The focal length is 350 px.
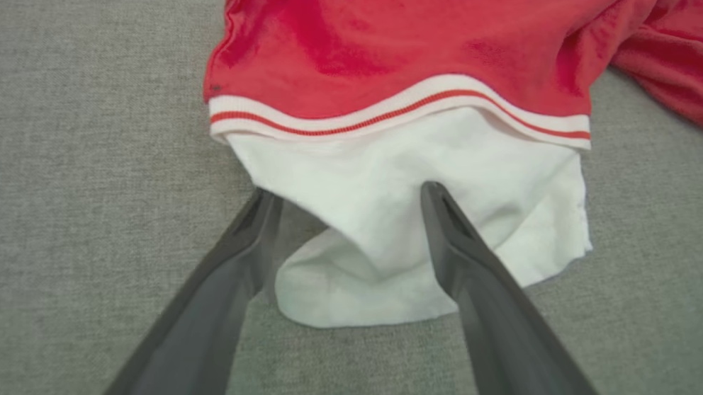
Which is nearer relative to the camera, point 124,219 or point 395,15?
point 124,219

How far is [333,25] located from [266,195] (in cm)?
9.5

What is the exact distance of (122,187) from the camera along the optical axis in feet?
0.403

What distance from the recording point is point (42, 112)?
12.9 centimetres

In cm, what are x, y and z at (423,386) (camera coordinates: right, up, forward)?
(2.4, -6.3, 12.0)

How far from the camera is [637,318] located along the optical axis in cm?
14.1

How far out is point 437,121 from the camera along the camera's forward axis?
12.4 cm

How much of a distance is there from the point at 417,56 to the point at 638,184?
12.2cm

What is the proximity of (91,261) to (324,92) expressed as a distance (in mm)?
103

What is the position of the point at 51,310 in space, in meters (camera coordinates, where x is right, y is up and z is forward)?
(-0.095, -0.036, 0.107)

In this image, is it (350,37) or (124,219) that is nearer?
(124,219)

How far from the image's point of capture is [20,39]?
0.462 feet

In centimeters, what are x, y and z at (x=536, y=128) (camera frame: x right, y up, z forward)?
(7.8, 2.9, 14.6)

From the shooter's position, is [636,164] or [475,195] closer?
[475,195]

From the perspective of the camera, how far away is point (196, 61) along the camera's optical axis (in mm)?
149

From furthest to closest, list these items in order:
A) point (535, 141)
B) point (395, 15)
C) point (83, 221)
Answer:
1. point (395, 15)
2. point (535, 141)
3. point (83, 221)

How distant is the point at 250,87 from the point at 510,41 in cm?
11.2

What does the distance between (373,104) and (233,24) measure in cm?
6.9

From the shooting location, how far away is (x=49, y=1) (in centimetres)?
15.3

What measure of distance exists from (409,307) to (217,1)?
0.562ft

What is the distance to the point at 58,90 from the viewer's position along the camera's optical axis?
133 mm

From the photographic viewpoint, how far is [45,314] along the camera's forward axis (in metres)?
0.106

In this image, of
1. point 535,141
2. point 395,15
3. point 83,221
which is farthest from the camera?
point 395,15
